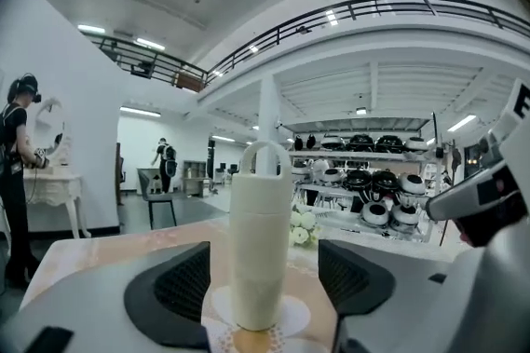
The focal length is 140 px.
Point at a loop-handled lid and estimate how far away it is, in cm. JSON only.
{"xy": [257, 195], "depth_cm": 11.4}
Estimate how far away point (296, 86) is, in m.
2.58
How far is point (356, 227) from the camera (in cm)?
138.9
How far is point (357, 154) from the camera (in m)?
1.35
